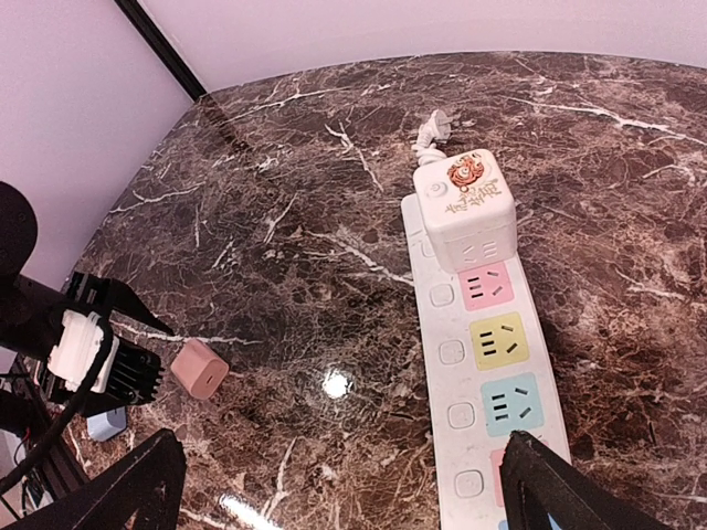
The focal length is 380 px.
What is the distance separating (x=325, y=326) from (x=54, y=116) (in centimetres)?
69.9

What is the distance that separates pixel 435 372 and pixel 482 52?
447 mm

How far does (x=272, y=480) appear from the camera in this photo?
257mm

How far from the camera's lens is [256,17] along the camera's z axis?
58.0 cm

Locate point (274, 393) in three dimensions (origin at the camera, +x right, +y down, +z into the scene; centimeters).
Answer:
(-5.7, 10.6, 29.9)

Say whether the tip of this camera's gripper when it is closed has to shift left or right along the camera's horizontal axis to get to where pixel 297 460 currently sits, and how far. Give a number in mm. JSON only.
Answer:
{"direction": "left", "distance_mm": 35}

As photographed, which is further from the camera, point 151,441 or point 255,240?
point 255,240

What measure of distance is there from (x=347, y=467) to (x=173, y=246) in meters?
0.370

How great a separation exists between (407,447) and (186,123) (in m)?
0.757

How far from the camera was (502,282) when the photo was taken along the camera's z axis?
24.0 centimetres

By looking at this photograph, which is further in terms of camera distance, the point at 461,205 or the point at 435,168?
the point at 435,168

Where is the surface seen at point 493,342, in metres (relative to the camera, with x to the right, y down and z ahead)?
(0.094, 0.048, 0.222)

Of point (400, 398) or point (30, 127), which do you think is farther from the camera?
point (30, 127)

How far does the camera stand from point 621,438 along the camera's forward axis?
177 millimetres

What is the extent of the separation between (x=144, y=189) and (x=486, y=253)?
62.6 cm

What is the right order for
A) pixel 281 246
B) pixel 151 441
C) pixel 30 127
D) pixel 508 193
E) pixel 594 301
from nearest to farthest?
pixel 151 441, pixel 508 193, pixel 594 301, pixel 281 246, pixel 30 127

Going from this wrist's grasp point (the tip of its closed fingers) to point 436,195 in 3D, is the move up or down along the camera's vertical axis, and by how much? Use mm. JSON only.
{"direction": "up", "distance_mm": 95}

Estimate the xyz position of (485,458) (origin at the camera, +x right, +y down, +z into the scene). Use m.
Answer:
(0.081, 0.109, 0.186)

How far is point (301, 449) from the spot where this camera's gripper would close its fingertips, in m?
0.193

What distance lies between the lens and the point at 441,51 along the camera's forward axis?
0.512 m

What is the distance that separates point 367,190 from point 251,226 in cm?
14.2

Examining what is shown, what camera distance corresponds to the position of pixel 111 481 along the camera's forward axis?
0.204 ft

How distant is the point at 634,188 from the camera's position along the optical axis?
25.8 cm

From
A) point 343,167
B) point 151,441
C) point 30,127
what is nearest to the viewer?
point 151,441

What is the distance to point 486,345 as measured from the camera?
0.222 meters

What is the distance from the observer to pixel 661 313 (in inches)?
8.00

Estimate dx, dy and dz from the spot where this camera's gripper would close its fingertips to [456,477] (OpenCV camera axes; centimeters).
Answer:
(6.4, 6.9, 9.3)
